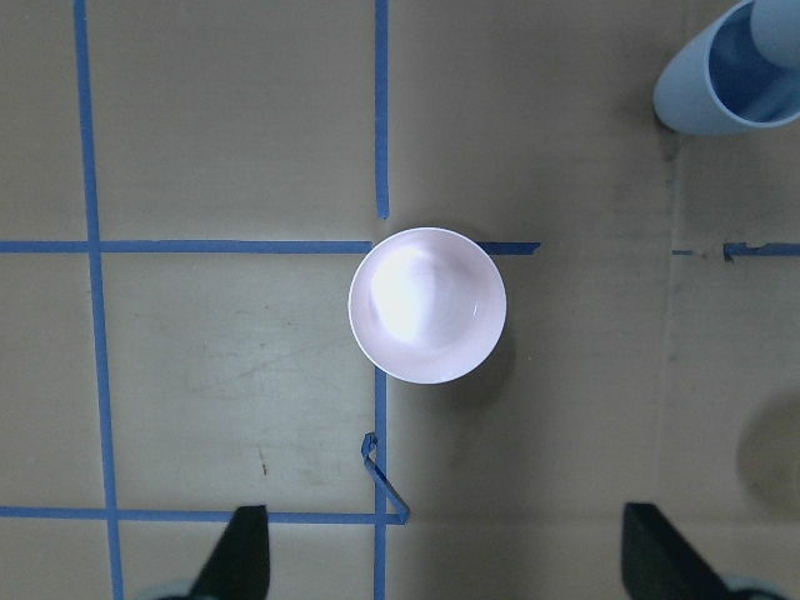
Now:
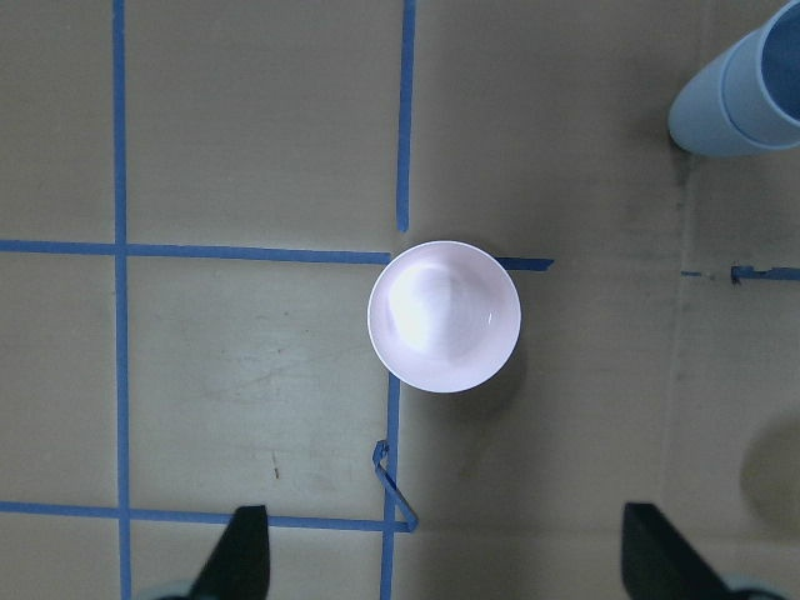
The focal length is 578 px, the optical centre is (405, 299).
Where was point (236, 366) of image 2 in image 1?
[219, 363]
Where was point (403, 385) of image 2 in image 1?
[388, 377]
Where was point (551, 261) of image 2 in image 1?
[538, 245]
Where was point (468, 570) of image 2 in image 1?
[462, 560]
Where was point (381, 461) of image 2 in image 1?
[370, 454]
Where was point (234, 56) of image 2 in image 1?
[201, 42]
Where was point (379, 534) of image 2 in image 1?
[370, 527]
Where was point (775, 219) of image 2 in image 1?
[768, 193]
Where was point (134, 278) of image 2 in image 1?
[109, 275]
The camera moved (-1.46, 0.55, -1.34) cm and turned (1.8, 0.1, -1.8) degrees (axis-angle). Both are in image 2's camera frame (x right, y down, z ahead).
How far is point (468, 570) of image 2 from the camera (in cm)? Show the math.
Match in image 1: (462, 560)
Lens distortion: small
With the camera's turn undone = (462, 560) rotated by (-1.8, -0.1, 1.8) degrees = (453, 584)
Shift in x = 453 - 468 = -15 px
Pixels from centre = 453 - 405 = 48 px
Depth = (focal length * move right - pixels from centre * move ahead) / shift = (578 * (-1.46) - 48 * (-1.34)) / (-15) = (-843.88 - (-64.32)) / (-15) = -779.56 / (-15) = 52.0 cm
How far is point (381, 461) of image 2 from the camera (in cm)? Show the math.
Match in image 1: (370, 454)
Lens distortion: small
With the camera's turn undone = (370, 454) rotated by (-1.8, -0.1, 1.8) degrees = (363, 472)
Shift in x = 363 - 381 = -18 px
Pixels from centre = 363 - 405 = -42 px
Depth = (focal length * move right - pixels from centre * move ahead) / shift = (578 * (-1.46) - (-42) * (-1.34)) / (-18) = (-843.88 - 56.28) / (-18) = -900.16 / (-18) = 50.0 cm
